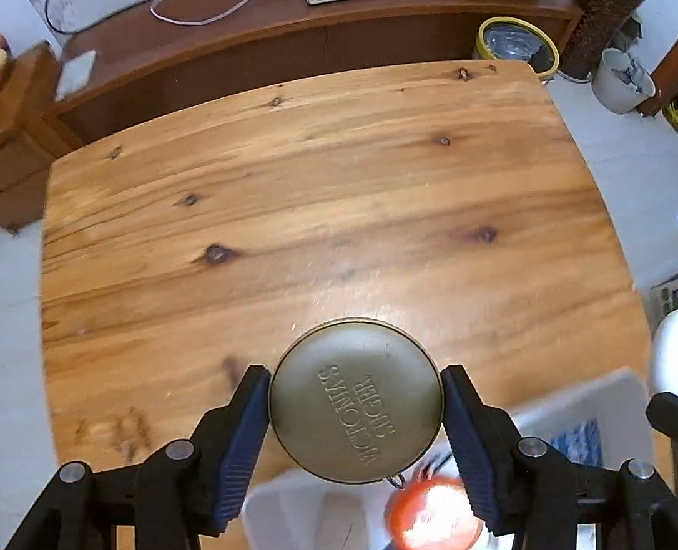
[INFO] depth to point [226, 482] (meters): 0.071
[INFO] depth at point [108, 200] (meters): 0.368
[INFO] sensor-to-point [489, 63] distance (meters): 0.411
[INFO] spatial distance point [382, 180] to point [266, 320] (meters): 0.171
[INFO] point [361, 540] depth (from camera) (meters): 0.251
